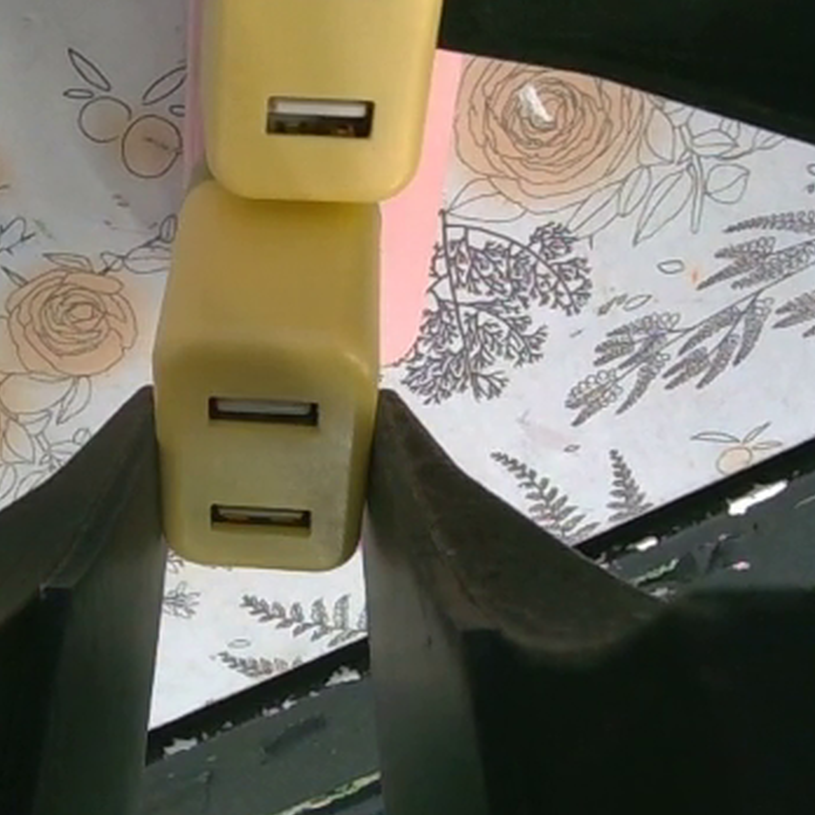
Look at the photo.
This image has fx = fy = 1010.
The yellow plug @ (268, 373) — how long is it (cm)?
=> ~4.5cm
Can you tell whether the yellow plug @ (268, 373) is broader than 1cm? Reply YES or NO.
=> YES
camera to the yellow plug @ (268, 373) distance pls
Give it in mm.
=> ~111mm
